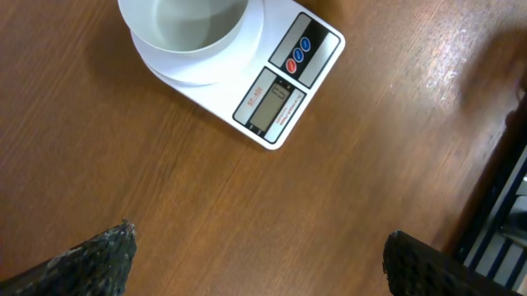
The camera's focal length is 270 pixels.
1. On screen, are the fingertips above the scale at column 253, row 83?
no
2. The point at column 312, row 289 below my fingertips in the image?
yes
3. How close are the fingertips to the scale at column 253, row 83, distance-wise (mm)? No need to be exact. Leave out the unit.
222
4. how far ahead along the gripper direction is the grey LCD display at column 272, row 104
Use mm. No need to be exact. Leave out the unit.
214
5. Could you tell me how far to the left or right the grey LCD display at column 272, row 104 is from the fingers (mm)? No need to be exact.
9 right
